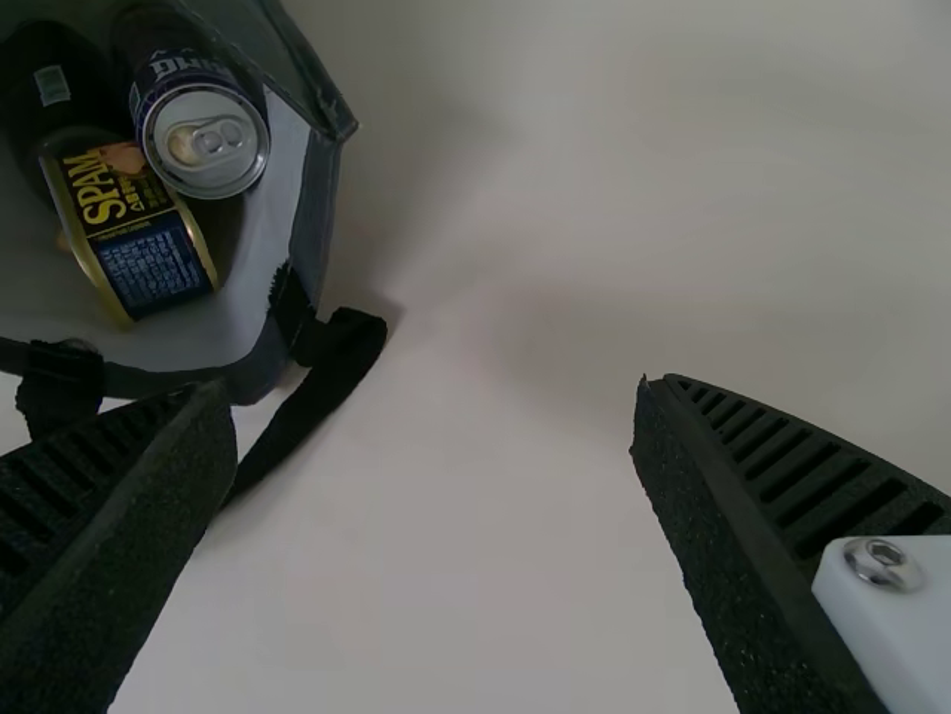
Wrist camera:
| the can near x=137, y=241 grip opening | 5 cm |
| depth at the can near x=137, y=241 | 26 cm |
